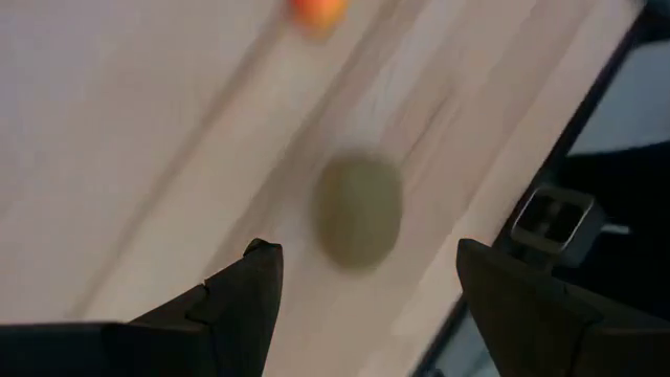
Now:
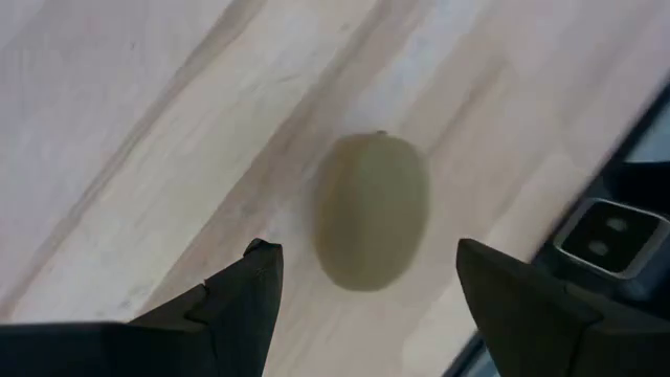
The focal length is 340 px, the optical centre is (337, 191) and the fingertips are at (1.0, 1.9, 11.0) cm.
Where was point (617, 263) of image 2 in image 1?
[556, 238]
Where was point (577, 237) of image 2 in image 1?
[526, 221]
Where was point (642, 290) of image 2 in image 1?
[578, 259]
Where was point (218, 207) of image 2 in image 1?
[244, 211]
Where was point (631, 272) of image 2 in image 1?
[565, 244]
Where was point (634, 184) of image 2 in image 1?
[576, 173]
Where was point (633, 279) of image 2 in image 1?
[569, 249]
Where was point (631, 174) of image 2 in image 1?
[572, 166]
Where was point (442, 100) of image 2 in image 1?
[410, 120]
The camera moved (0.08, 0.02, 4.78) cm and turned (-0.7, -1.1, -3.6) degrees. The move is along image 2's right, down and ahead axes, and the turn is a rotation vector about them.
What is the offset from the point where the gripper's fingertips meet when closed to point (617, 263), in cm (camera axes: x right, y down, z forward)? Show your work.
Same point in image 1: (556, 238)
Lens distortion: small
Without the rotation = (556, 238) rotated by (0.7, 1.1, 3.6) degrees = (562, 248)
Shift in x = 562 - 617 = -55 px
Pixels from centre = 562 - 337 = 225 px
Depth = (focal length · move right - pixels from centre · move ahead) / shift = (340 · 0.08 - 225 · 4.78) / (-55) = (27.2 - 1075.5) / (-55) = -1048.3 / (-55) = 19.1 cm
Right of the camera ≈ 15.9 cm
Down from the camera ≈ 4.1 cm
Offset = (right, down, depth) - fingertips = (15.9, 4.1, 19.1) - (1.0, 1.9, 11.0) = (14.9, 2.2, 8.1) cm
Between the fingers? no
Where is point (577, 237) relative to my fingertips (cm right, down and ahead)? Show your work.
Same point in image 1: (526, 221)
Lens distortion: small
Without the rotation = (526, 221) rotated by (0.7, 1.1, 3.6) degrees = (532, 229)
Shift in x = 532 - 577 = -45 px
Pixels from centre = 532 - 337 = 195 px
Depth = (focal length · move right - pixels from centre · move ahead) / shift = (340 · 0.08 - 195 · 4.78) / (-45) = (27.2 - 932.1) / (-45) = -904.9 / (-45) = 20.1 cm
Right of the camera ≈ 14.4 cm
Down from the camera ≈ 2.7 cm
Offset = (right, down, depth) - fingertips = (14.4, 2.7, 20.1) - (1.0, 1.9, 11.0) = (13.4, 0.8, 9.1) cm
Between the fingers? no
